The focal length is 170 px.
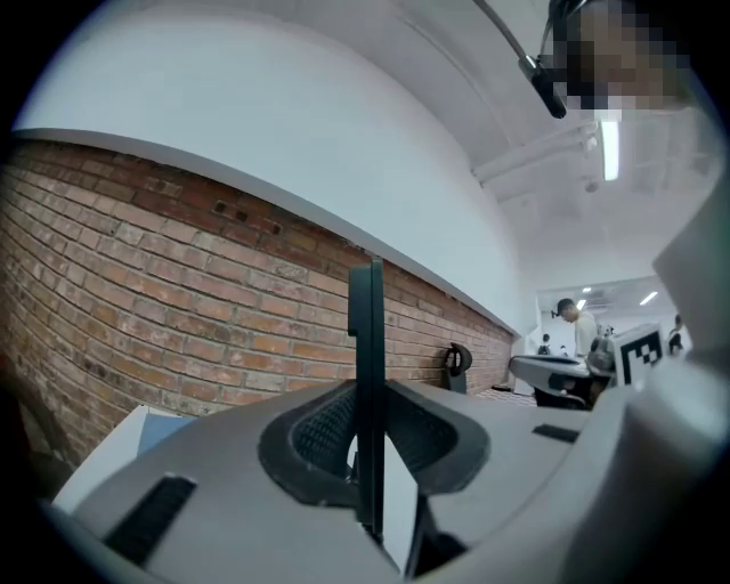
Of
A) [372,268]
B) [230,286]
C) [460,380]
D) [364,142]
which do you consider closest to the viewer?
[372,268]

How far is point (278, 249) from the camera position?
502mm

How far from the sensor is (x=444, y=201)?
2.863ft

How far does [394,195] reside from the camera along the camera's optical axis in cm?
62.7

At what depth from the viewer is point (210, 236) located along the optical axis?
38.4 centimetres

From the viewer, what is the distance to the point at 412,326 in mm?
802

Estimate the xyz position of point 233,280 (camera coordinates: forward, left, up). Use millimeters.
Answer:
(417, 383, 37)

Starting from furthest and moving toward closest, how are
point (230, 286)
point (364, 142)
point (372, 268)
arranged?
point (364, 142)
point (230, 286)
point (372, 268)

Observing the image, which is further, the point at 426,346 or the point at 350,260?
the point at 426,346

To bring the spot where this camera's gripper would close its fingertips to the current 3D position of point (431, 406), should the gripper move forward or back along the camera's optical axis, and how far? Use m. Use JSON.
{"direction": "back", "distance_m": 0.043}

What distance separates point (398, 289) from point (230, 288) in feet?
2.11

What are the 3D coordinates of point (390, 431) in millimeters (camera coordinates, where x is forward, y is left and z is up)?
(91, -15, -89)

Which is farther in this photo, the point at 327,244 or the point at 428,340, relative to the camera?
the point at 428,340

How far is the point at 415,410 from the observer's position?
0.07 metres

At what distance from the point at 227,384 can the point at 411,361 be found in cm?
73.2

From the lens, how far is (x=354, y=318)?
10.8cm

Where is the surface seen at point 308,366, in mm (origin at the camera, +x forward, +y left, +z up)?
(513, 189, -240)

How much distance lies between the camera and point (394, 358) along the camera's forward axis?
2.351 ft

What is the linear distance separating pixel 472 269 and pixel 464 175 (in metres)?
0.92

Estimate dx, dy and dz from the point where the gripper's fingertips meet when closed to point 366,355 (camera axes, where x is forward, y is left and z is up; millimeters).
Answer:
(-7, 8, 14)

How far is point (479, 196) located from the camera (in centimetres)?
132.0

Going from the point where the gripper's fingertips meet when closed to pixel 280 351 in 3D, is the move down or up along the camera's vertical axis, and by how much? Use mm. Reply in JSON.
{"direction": "down", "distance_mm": 126}

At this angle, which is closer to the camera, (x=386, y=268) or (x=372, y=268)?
(x=372, y=268)

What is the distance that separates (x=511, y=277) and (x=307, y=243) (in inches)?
86.17

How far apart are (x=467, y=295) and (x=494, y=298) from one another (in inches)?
20.45

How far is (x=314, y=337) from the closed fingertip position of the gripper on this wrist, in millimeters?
473

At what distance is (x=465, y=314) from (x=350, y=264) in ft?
3.13
